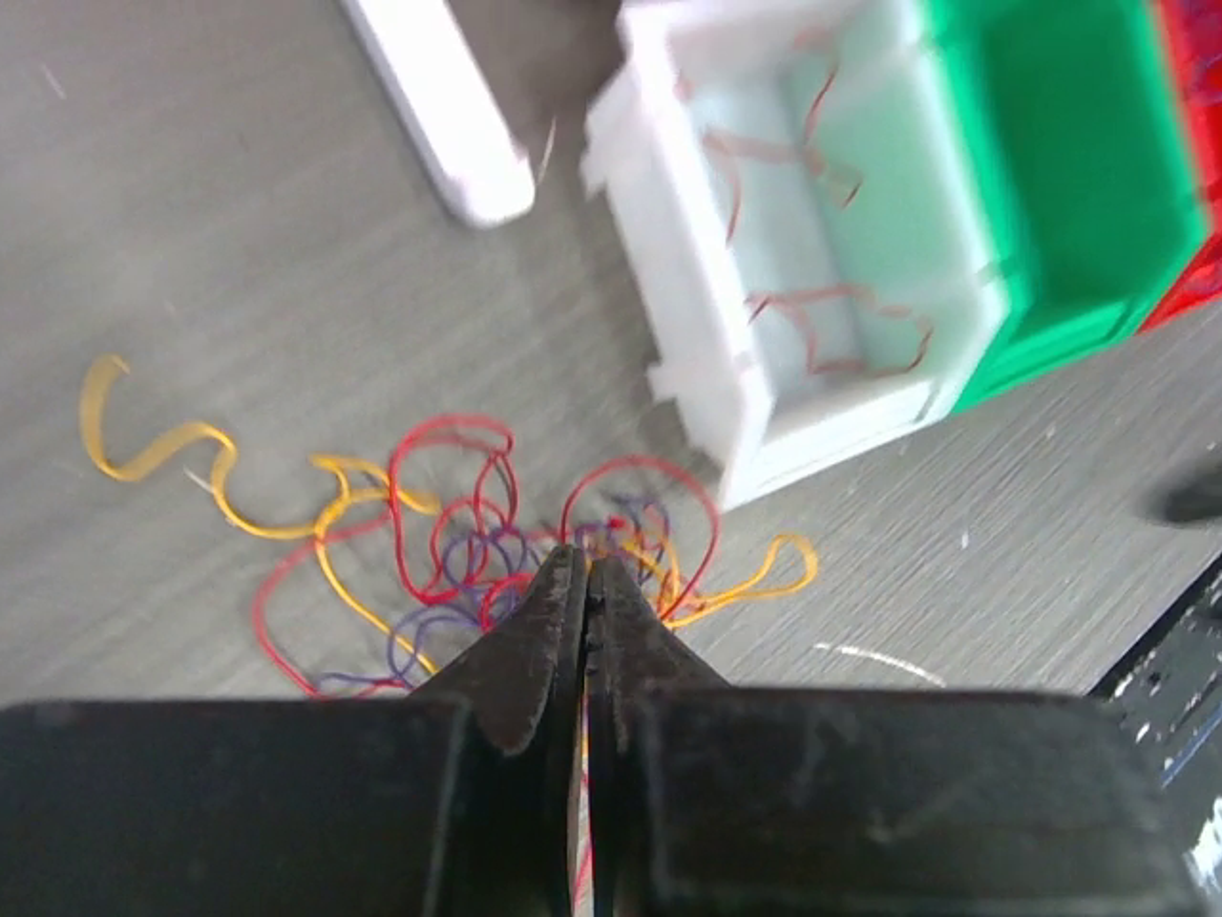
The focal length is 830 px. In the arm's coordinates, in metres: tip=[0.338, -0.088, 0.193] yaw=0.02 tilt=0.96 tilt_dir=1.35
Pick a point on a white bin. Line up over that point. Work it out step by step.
White bin: at (734, 62)
Where the gripper would land: (436, 529)
Gap right in the picture ≈ 0.111 m
Gap up in the picture ≈ 0.187 m
Picture right, in the arm's axes = (cos(yaw), sin(yaw)) = (cos(0.02), sin(0.02)) = (1.000, 0.020)
Picture up, in the arm's axes = (-sin(yaw), cos(yaw)) = (-0.020, 1.000)
Move = gap right × picture right + gap up × picture up = 0.111 × (1.000, 0.020) + 0.187 × (-0.020, 1.000) = (0.107, 0.189) m
Target = tip + move = (0.338, -0.088) + (0.107, 0.189) = (0.445, 0.101) m
Distance to move = √(0.107² + 0.189²) = 0.217 m
Lined up to begin with (within 0.02 m)? 0.217 ≥ 0.02, so no
